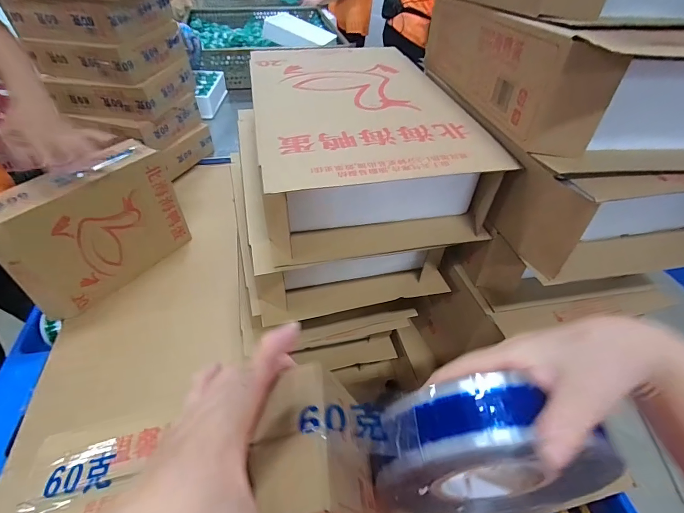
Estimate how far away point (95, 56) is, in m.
0.920
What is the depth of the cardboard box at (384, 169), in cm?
46.5
